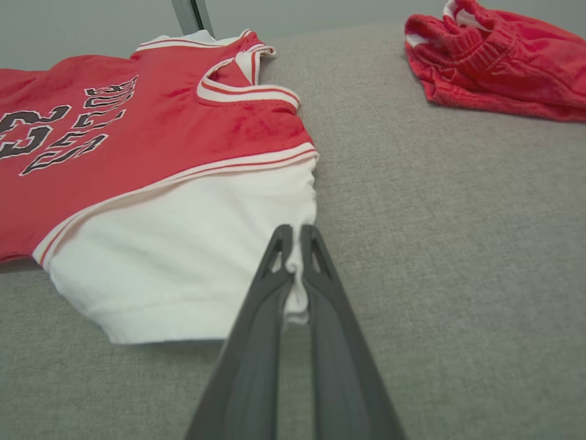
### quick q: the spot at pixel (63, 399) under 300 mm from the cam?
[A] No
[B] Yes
B

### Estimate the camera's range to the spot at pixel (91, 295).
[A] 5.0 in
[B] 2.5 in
A

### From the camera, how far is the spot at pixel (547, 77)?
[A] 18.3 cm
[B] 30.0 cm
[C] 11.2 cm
A

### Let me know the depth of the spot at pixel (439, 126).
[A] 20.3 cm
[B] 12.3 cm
A

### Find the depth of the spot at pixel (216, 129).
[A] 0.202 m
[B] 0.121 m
A

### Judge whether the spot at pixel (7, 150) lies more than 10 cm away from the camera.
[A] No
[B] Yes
B

